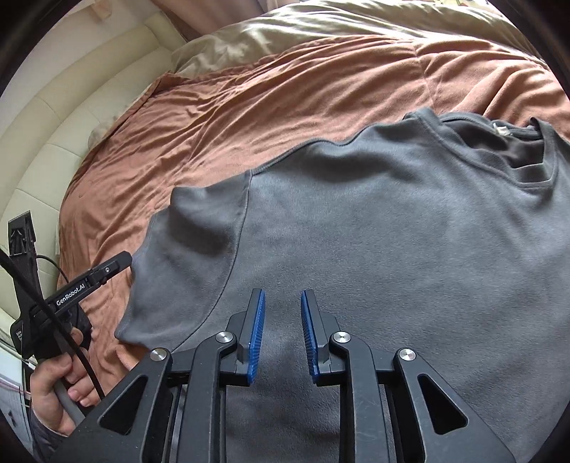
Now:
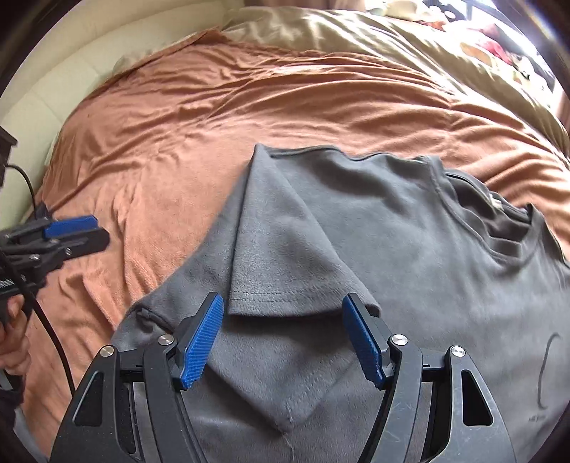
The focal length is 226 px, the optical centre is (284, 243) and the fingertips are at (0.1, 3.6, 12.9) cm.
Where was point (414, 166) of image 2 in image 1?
[406, 126]
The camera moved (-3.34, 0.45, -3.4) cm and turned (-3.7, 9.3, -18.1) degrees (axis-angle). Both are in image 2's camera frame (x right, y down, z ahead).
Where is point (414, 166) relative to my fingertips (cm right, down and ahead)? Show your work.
Match in image 1: (406, 126)
Lens distortion: too large to triangulate
Estimated depth: about 20.3 cm
Right of the camera: about 14.0 cm
Down from the camera: about -8.3 cm
From the fingertips = (right, down, depth) - fingertips = (14.0, -8.3, 20.3) - (0.1, 3.6, 12.9) = (13.9, -11.9, 7.4) cm
Between the fingers? no
